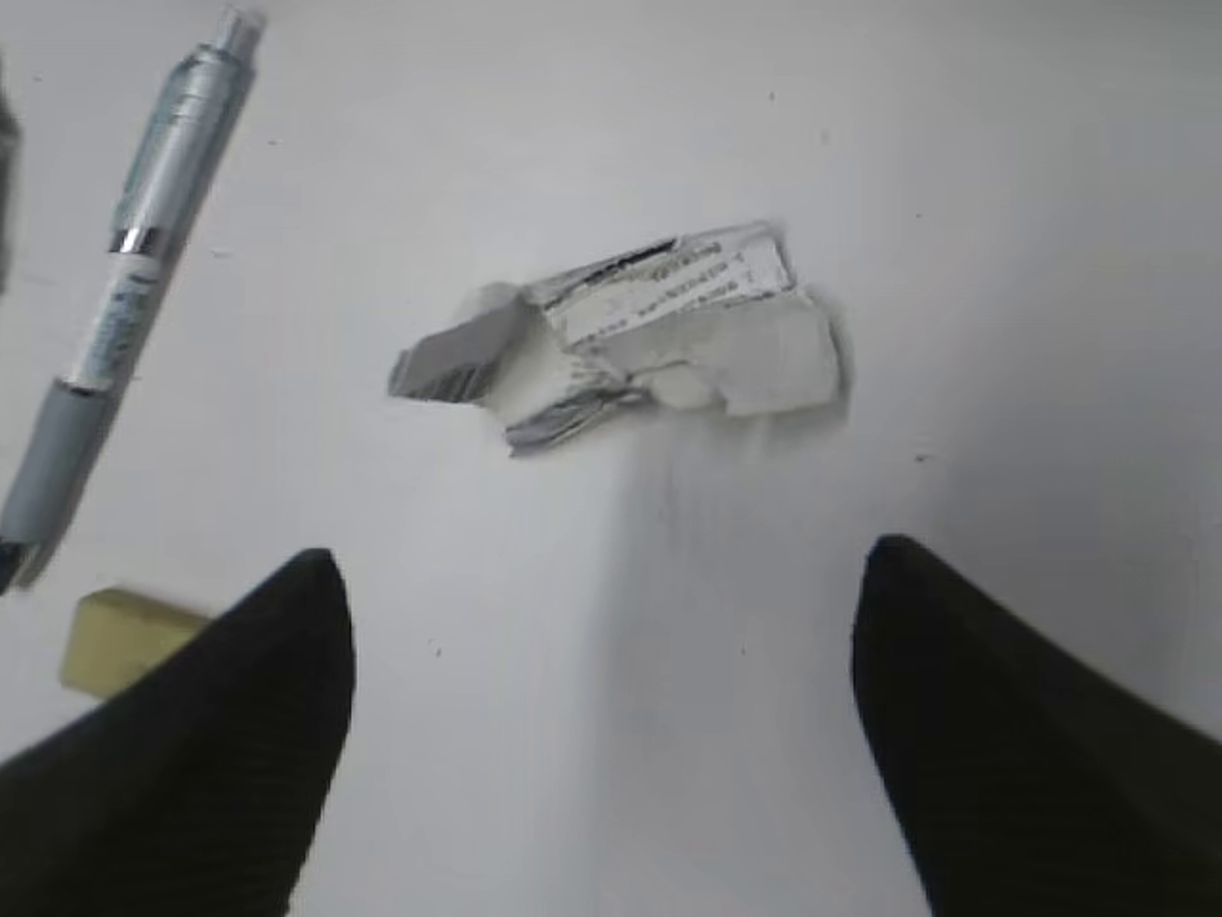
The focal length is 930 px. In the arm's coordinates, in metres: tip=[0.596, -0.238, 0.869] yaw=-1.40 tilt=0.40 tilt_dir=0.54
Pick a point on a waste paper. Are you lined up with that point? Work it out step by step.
Waste paper: at (621, 342)
Where the gripper would land: (654, 520)
Gap right in the image ≈ -0.008 m
Gap up in the image ≈ 0.039 m
Image right, in the arm's axes = (cos(yaw), sin(yaw)) = (cos(-1.40), sin(-1.40)) = (0.170, -0.985)
Image up, in the arm's axes = (-sin(yaw), cos(yaw)) = (0.985, 0.170)
Move = gap right * image right + gap up * image up = -0.008 * (0.170, -0.985) + 0.039 * (0.985, 0.170) = (0.037, 0.015) m
New position = tip + move = (0.596, -0.238) + (0.037, 0.015) = (0.633, -0.223) m
Distance to move = sqrt(0.037^2 + 0.015^2) = 0.040 m
Lined up (within 0.02 m)? 0.040 >= 0.02, so no
